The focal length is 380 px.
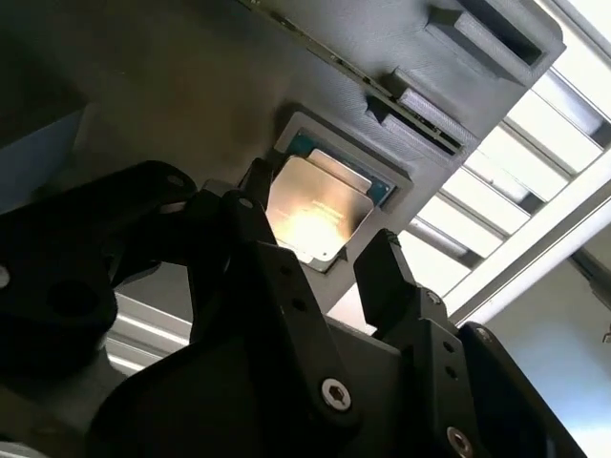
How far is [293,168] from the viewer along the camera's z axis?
14.8cm

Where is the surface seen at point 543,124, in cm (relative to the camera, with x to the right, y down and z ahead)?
(10.3, -4.5, 16.2)

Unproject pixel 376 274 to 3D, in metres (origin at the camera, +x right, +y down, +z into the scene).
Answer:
(0.027, 0.017, 0.143)

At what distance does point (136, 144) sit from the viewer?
0.511 feet

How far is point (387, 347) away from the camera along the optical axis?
9.1 centimetres

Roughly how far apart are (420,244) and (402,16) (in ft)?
0.352

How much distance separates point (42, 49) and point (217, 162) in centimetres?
7.3

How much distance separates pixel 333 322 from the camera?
0.088 meters

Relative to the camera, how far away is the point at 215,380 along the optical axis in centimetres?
6.6

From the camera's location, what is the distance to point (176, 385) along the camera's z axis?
6.1cm

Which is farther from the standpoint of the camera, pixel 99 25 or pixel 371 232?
pixel 371 232

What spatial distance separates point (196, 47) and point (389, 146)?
84mm

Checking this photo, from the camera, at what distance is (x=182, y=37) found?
0.443 feet

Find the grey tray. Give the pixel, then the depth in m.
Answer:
(192,86), 0.144 m

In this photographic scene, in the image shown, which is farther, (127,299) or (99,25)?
(127,299)

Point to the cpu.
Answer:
(315, 215)

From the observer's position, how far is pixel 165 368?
0.210 ft

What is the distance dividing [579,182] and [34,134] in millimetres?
224

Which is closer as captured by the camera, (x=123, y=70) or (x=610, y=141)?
(x=123, y=70)
